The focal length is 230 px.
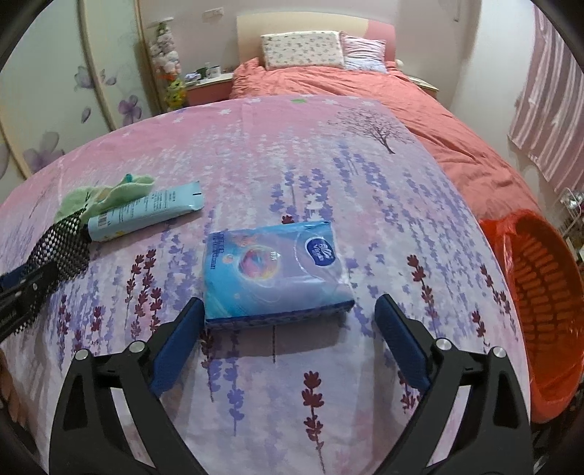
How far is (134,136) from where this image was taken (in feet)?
0.876

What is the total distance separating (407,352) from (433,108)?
5.090 feet

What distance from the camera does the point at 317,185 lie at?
17.5 centimetres

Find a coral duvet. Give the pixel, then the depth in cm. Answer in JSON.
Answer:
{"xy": [365, 88], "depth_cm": 117.1}

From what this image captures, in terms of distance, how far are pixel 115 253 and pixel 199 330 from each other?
10.4cm

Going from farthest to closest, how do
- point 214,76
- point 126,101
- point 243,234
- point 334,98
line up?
point 214,76 → point 126,101 → point 334,98 → point 243,234

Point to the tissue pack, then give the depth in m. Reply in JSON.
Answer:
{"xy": [274, 270], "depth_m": 0.108}

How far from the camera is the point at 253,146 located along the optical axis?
21.3cm

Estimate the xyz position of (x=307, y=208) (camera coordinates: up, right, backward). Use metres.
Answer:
(0.021, 0.011, -0.161)

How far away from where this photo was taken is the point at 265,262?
0.110m

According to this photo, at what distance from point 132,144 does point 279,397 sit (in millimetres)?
350

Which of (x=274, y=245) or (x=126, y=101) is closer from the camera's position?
(x=274, y=245)

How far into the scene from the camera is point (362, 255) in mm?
136

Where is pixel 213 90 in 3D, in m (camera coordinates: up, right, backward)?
(1.206, -0.640, -1.475)

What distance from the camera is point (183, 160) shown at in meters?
0.206

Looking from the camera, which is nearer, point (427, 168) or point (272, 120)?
point (427, 168)

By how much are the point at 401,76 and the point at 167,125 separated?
6.761ft

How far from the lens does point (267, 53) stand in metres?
1.347

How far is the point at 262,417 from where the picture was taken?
0.082 m
